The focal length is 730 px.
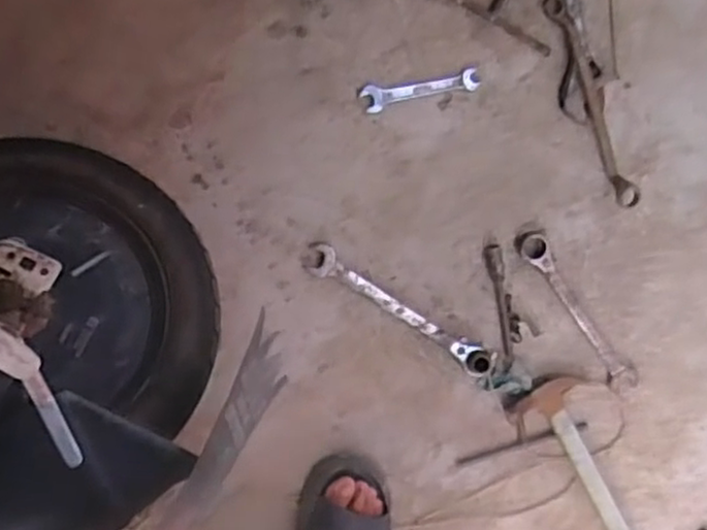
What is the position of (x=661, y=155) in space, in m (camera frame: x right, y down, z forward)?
(0.420, -0.150, 0.990)

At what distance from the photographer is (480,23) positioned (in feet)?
3.01

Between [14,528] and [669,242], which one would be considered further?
[669,242]

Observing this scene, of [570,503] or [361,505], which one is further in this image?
[570,503]

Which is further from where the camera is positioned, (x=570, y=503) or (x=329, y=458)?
(x=570, y=503)

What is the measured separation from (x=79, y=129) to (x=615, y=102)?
686mm

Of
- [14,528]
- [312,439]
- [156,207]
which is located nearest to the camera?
[14,528]

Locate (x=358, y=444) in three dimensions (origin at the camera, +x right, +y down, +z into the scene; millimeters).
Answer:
(7, 240, 972)

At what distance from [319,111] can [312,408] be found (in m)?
0.38

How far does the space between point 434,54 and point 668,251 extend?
1.412 feet

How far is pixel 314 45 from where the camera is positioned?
0.89m

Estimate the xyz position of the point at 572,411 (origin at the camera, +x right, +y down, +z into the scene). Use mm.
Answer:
(310, 208, 1029)

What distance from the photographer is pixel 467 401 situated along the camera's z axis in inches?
39.49

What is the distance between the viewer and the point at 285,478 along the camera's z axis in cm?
96.5

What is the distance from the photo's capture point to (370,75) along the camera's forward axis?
35.64 inches

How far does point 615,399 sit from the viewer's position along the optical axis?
1037mm

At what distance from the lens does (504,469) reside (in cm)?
103.3

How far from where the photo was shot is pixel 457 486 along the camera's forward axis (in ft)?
3.36

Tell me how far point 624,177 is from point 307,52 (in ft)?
1.50

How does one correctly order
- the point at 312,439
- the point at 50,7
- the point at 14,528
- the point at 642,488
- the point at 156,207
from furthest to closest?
1. the point at 642,488
2. the point at 312,439
3. the point at 50,7
4. the point at 156,207
5. the point at 14,528

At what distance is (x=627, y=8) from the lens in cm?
94.5

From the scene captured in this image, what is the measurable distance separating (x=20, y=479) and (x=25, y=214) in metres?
0.25

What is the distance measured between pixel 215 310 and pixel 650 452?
69.6cm
